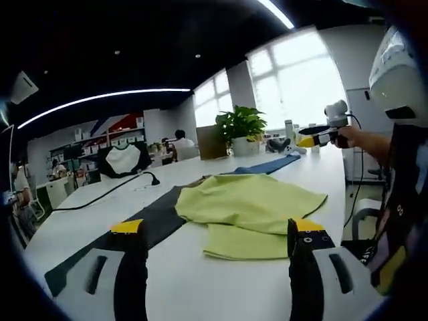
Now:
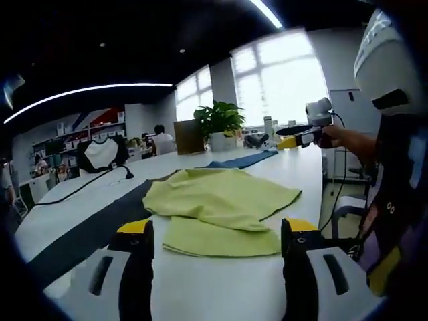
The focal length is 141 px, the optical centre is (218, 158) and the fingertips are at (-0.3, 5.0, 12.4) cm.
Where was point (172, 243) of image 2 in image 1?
[213, 250]
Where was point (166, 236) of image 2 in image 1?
[204, 243]
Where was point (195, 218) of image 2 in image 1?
[232, 224]
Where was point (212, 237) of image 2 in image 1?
[252, 242]
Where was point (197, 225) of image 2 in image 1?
[235, 231]
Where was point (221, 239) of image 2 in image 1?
[260, 244]
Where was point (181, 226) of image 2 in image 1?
[219, 233]
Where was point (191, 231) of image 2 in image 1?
[230, 238]
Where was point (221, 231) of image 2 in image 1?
[258, 236]
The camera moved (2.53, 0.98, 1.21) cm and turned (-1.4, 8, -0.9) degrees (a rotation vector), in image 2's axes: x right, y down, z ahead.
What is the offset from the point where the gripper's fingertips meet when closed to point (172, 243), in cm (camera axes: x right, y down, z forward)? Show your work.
Match in image 1: (213, 250)
Lens distortion: too large to triangulate
Depth ≈ 13.7 cm
Right of the camera ≈ -5.5 cm
Down from the camera ≈ 9.9 cm
From the fingertips = (right, down, depth) - fingertips = (-5.5, 9.9, 13.7) - (-0.3, 5.0, 12.4) = (-5.2, 4.9, 1.3) cm
Between the fingers? no
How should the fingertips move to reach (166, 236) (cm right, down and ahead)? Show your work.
Match in image 1: (204, 243)
Lens distortion: too large to triangulate
Depth ≈ 15.0 cm
Right of the camera ≈ -6.7 cm
Down from the camera ≈ 9.8 cm
From the fingertips = (right, down, depth) - fingertips = (-6.7, 9.8, 15.0) - (-0.3, 5.0, 12.4) = (-6.4, 4.8, 2.6) cm
Between the fingers? no
